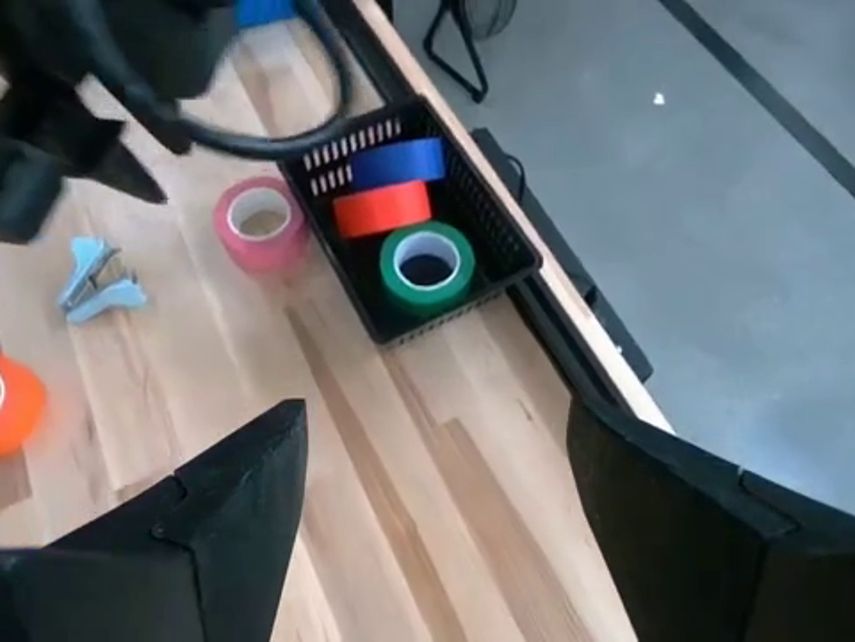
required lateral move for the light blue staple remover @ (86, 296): Left
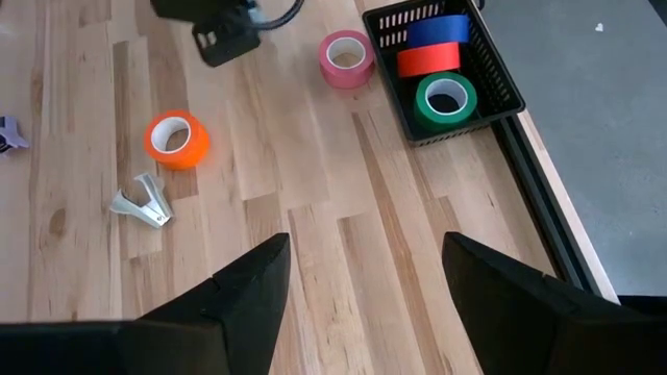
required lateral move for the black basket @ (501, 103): Right
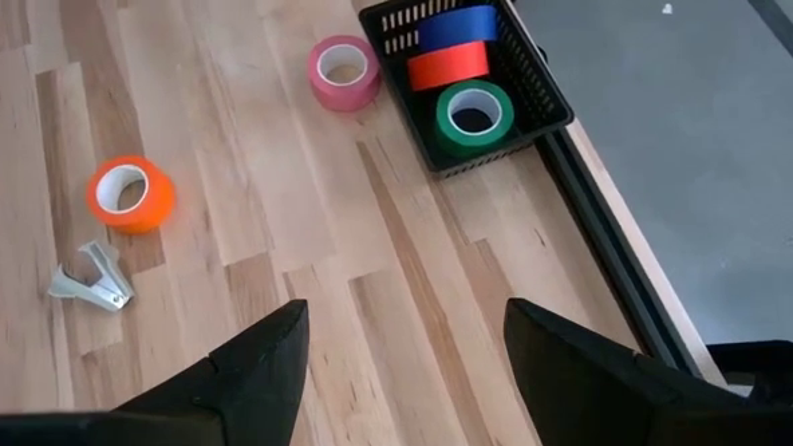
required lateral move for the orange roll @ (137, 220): Left
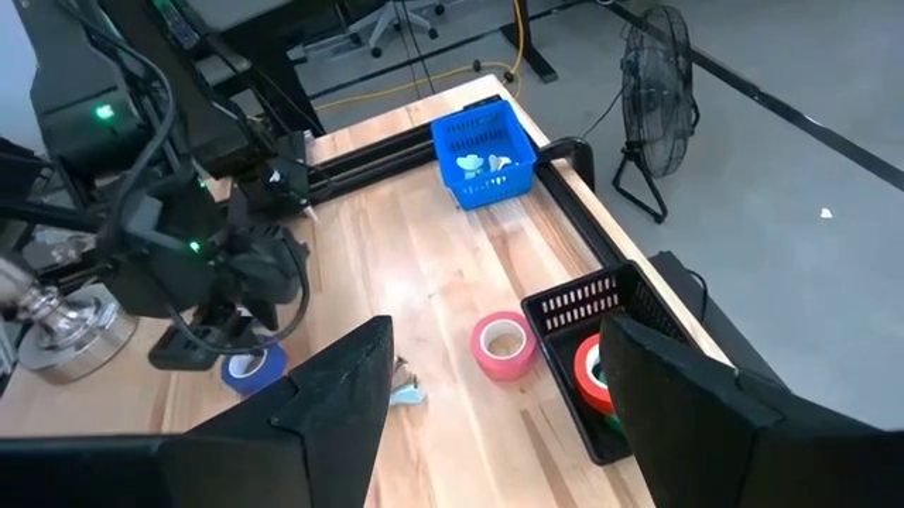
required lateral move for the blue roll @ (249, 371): Left
